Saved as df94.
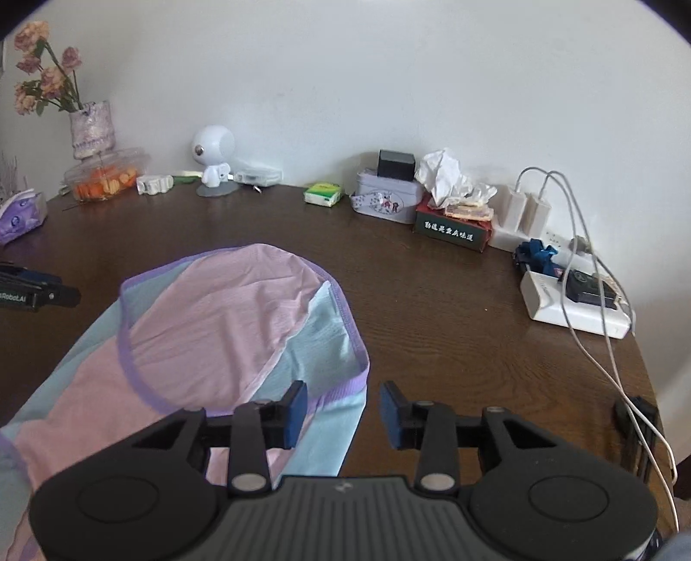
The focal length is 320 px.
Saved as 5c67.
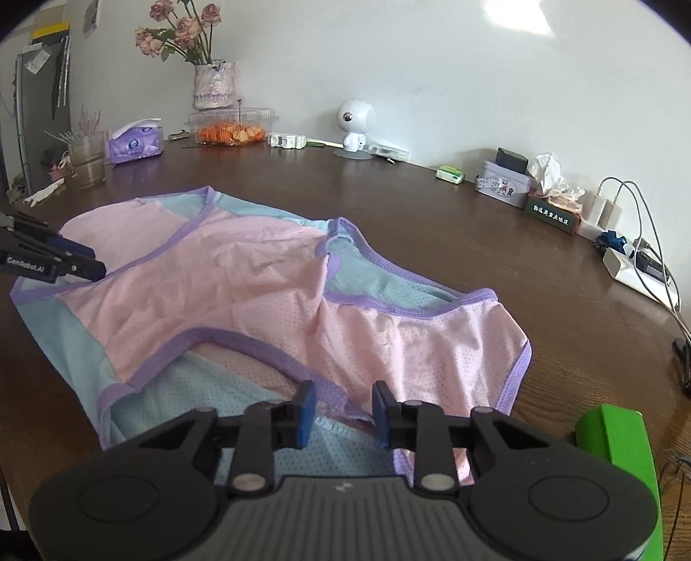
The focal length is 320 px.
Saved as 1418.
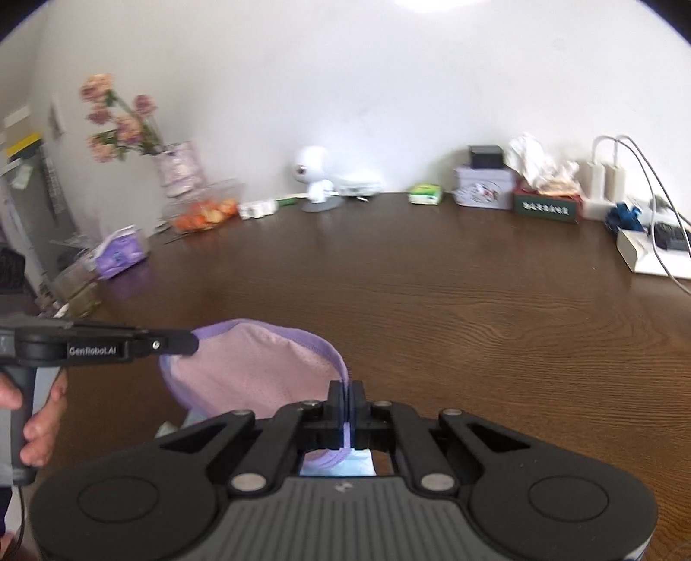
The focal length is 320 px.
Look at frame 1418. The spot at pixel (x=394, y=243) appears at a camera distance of 17in.
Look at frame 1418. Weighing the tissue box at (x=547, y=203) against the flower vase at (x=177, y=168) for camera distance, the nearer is the tissue box.
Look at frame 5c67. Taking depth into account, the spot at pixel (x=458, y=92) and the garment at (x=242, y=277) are 24in apart.
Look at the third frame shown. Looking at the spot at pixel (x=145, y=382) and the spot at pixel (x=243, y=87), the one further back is the spot at pixel (x=243, y=87).
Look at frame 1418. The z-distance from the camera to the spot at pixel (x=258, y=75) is 23in.
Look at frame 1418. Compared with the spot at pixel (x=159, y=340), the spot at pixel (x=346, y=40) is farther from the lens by 10in.
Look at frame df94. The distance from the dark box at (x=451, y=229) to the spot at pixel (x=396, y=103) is 9in.
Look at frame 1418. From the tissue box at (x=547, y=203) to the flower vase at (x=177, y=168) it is 36in.
